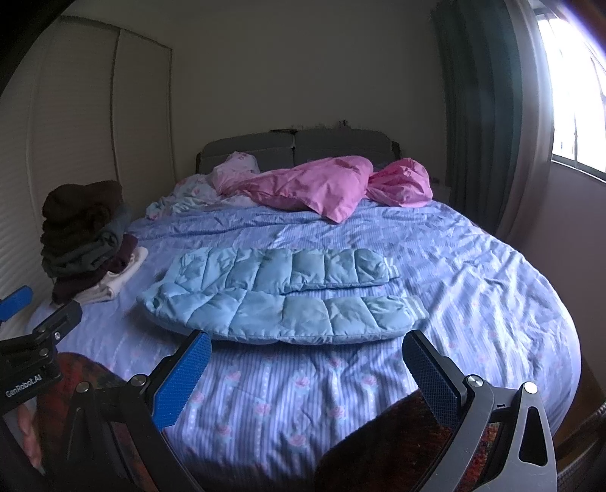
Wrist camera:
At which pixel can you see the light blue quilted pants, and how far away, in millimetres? <280, 299>, 400 mm
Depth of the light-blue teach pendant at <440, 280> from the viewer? I don't see the light-blue teach pendant anywhere in the frame.
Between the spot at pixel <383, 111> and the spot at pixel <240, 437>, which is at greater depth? Between the spot at pixel <383, 111> and the spot at pixel <240, 437>, the greater distance from the camera belongs to the spot at pixel <383, 111>.
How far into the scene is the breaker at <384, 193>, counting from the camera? I can't spot any breaker.
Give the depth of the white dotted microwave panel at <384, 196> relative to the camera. I can't see the white dotted microwave panel here.
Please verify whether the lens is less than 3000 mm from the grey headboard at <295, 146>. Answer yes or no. Yes.
